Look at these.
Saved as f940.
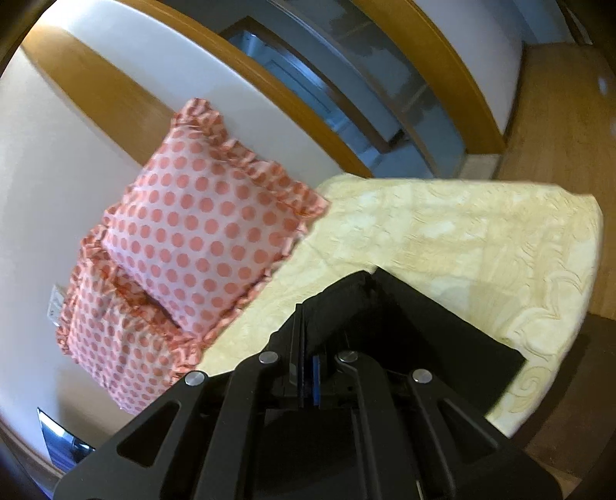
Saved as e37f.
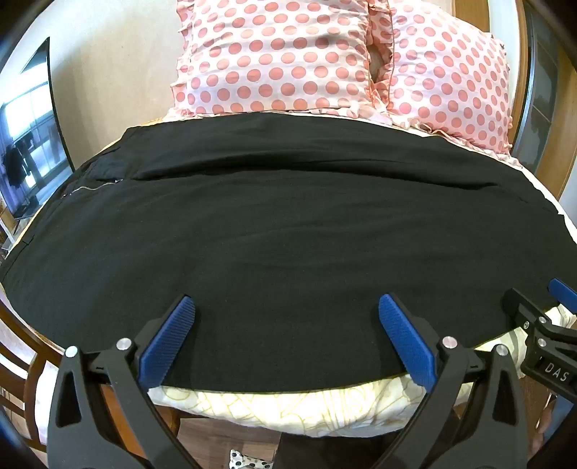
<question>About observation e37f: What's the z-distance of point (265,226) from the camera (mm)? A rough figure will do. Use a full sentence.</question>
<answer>Along the camera's viewing axis, point (265,226) is 161 millimetres out.</answer>
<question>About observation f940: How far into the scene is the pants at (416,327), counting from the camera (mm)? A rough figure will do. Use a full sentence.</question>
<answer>The pants at (416,327) sit 163 millimetres from the camera.</answer>
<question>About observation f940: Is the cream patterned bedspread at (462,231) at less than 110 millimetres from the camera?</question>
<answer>no</answer>
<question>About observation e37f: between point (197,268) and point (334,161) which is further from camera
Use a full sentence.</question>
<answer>In terms of distance to the camera, between point (197,268) and point (334,161) the larger belongs to point (334,161).</answer>
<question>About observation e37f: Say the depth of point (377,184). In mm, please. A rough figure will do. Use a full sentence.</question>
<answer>The estimated depth of point (377,184) from the camera is 199 millimetres.</answer>
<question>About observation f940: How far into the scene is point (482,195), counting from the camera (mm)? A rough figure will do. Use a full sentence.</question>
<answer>Measured from the camera, point (482,195) is 184 millimetres away.</answer>
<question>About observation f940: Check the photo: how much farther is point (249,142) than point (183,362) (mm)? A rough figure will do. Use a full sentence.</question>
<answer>Measured from the camera, point (249,142) sits behind point (183,362) by 99 millimetres.</answer>
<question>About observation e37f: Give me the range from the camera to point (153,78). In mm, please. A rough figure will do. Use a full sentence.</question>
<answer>The distance from the camera to point (153,78) comes out to 436 millimetres.</answer>
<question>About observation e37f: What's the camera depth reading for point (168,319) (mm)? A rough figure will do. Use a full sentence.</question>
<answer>From the look of it, point (168,319) is 83 millimetres from the camera.</answer>
